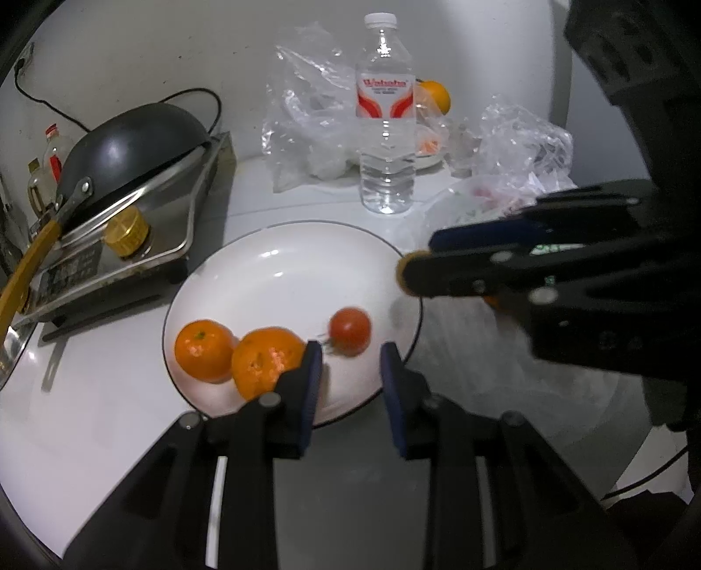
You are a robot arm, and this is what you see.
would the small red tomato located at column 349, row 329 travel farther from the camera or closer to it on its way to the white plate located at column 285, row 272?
farther
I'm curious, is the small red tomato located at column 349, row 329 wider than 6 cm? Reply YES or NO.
NO
